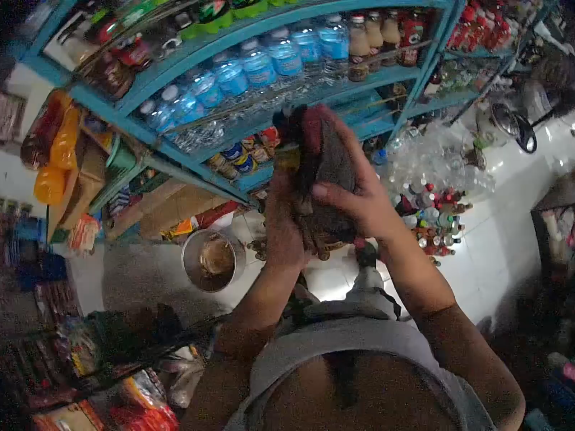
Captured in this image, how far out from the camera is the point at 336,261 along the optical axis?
1.099 meters

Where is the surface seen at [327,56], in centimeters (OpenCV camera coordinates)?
(8.3, -35.7, 39.7)

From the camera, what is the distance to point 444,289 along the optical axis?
22.3 cm

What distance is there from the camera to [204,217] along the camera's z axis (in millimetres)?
1229

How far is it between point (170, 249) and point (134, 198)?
0.554 metres

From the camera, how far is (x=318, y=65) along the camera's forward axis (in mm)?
416

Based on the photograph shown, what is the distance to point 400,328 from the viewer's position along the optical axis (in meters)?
0.210

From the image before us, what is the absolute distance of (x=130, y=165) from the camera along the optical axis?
0.422m

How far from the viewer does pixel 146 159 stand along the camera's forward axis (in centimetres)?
44.5

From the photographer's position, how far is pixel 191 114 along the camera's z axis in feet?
1.316

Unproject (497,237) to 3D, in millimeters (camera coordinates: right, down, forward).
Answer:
(1351, 141, 936)

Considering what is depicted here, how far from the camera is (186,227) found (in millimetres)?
1176

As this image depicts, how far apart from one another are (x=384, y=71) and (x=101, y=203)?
86.7 centimetres

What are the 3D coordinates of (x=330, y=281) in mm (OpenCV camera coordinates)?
(227, 357, 1142)
